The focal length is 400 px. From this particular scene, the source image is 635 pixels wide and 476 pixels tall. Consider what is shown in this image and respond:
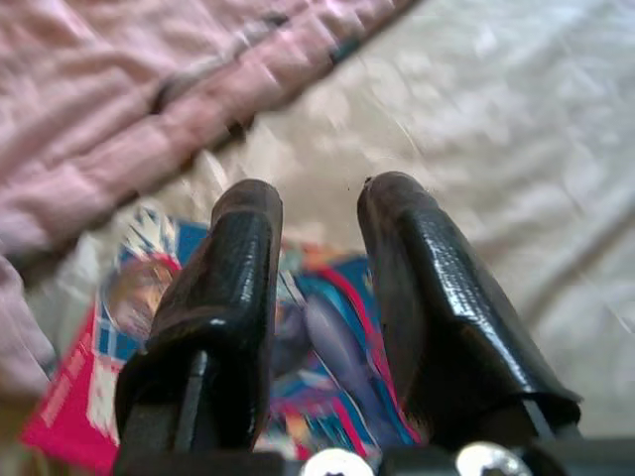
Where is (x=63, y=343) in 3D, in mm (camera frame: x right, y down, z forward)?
(-150, 66, 238)

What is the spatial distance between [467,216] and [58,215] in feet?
0.895

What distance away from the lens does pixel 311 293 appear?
23.2 cm

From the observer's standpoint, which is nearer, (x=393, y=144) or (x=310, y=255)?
(x=310, y=255)

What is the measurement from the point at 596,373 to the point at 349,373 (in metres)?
0.125

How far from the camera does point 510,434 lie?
0.063m

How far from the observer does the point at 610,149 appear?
26.3cm

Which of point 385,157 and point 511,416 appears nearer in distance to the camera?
point 511,416

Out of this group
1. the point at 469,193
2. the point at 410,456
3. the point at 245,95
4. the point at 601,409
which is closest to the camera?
the point at 410,456

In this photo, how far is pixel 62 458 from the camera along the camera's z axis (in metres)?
0.205

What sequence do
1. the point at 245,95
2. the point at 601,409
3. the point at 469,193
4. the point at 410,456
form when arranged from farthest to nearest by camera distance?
the point at 245,95, the point at 469,193, the point at 601,409, the point at 410,456

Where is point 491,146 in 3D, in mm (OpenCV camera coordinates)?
(126, -63, 277)

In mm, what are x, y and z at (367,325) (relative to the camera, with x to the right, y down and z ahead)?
(30, 50, 218)

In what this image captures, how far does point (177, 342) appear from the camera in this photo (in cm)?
6.7

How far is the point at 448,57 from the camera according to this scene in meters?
0.331

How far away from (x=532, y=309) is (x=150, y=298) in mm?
223

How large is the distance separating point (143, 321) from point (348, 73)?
0.249m

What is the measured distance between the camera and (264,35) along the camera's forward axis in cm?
32.8

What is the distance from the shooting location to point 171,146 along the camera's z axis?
295mm

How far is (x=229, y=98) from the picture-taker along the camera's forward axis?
306mm

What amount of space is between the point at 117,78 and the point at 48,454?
25.6 cm

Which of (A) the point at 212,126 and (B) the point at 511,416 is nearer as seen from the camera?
(B) the point at 511,416

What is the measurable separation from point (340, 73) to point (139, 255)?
0.217 m
